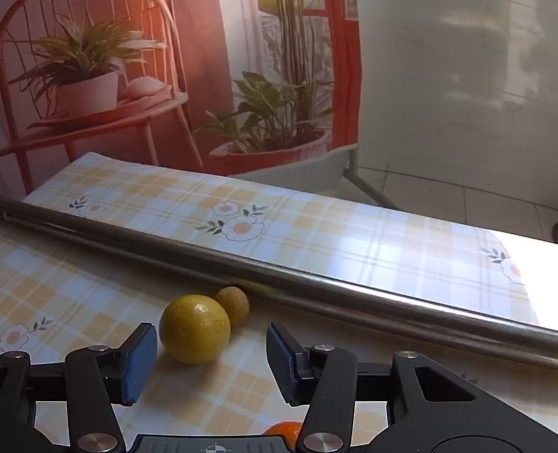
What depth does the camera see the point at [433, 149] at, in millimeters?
Looks like 1245 millimeters.

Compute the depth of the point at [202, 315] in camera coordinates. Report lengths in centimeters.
22.6 centimeters or so.

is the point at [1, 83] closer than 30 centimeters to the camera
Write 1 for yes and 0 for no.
0

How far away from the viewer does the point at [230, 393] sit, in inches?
The point at [230, 393] sits about 8.9 inches away.

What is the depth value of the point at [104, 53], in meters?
Around 0.697 meters.

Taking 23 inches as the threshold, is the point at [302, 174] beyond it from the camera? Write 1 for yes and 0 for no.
1

